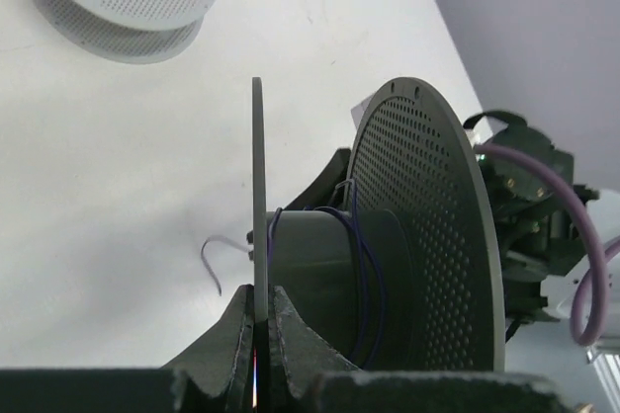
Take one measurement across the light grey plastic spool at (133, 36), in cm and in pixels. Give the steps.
Actual span ≈ 14.4 cm
Edges: (53, 24), (188, 45)
Apparent span = √((188 - 53)² + (45 - 24)²) = 137 px
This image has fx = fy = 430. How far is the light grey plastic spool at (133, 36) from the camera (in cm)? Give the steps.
Distance from the camera = focal length × actual span / apparent span = 430 × 14.4 / 137 = 45.2 cm
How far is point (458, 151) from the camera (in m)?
0.139
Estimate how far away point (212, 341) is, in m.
0.092
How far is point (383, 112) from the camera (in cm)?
19.8
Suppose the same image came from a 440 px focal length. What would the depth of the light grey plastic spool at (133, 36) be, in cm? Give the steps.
Distance from the camera = focal length × actual span / apparent span = 440 × 14.4 / 137 = 46.2 cm
